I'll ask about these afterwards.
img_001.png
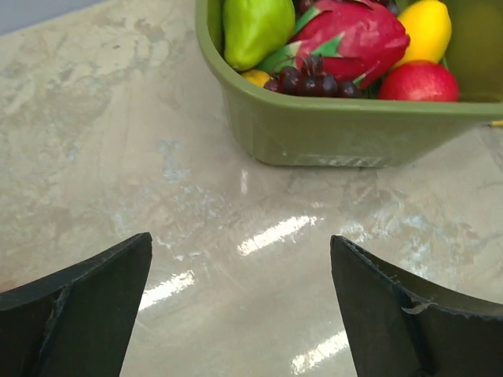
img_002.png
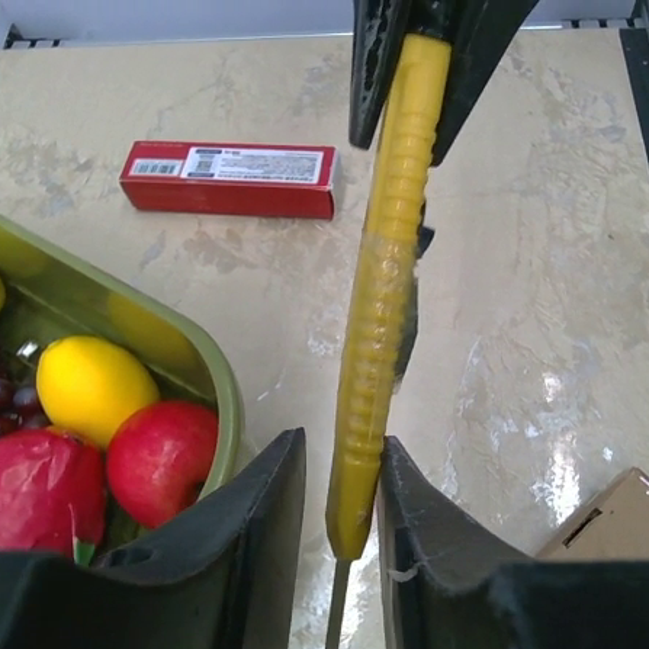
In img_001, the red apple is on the right.
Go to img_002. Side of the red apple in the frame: left.
